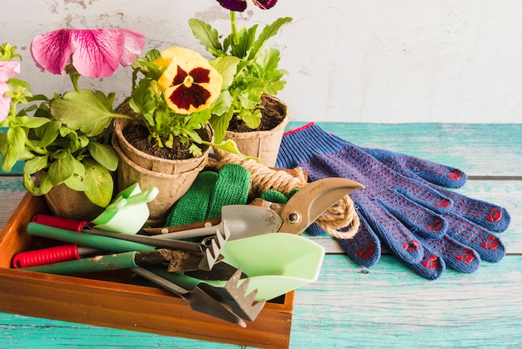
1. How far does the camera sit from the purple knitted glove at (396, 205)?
914 mm.
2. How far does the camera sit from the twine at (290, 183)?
821 mm.
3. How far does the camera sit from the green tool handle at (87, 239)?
760 mm.
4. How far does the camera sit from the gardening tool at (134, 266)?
736 mm.
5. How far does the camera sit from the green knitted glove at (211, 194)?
815 mm.
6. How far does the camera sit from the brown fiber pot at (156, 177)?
776 mm.
